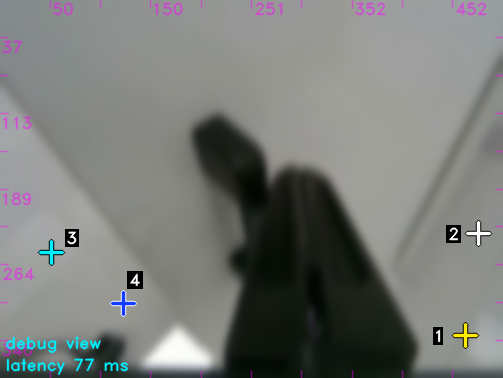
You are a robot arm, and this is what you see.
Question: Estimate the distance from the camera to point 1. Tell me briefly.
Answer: Around 68.7 cm.

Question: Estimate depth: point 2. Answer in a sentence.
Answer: It's roughly 84.7 cm from the lens.

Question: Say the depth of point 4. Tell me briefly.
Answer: About 79.0 cm.

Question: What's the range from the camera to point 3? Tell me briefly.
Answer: About 90.3 cm from the camera.

